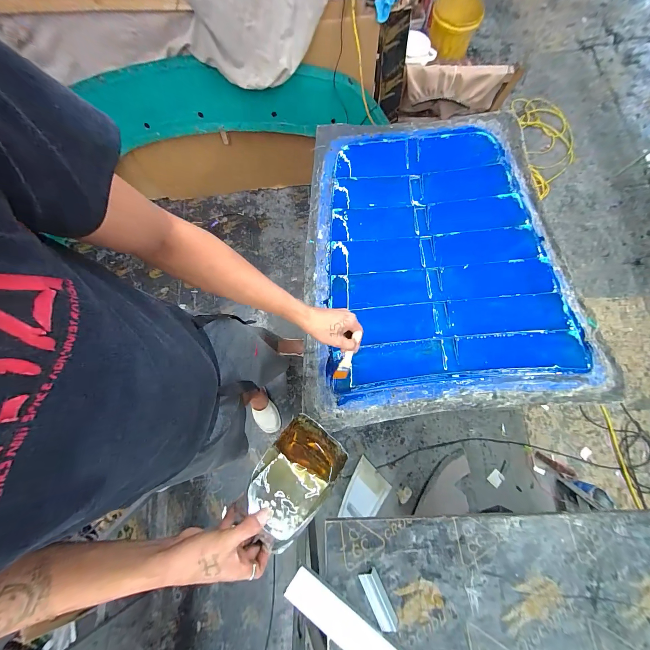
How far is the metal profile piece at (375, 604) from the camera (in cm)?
46.1
